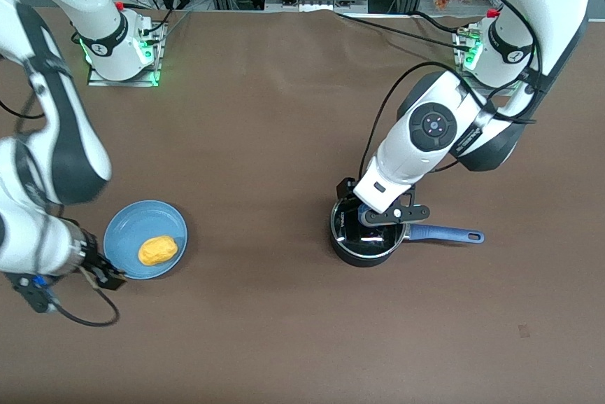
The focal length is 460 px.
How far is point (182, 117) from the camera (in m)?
1.223
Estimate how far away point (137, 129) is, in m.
1.210
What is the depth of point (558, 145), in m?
1.191
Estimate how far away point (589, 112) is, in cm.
122.7
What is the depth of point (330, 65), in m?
1.259
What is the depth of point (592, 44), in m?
1.302
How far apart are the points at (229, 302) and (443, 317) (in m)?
0.498
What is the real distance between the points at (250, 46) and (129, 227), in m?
0.608
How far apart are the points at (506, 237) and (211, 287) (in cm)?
72.5
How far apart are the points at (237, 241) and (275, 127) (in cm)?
33.0
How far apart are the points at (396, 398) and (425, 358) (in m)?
0.110
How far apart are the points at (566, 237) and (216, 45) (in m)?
1.061
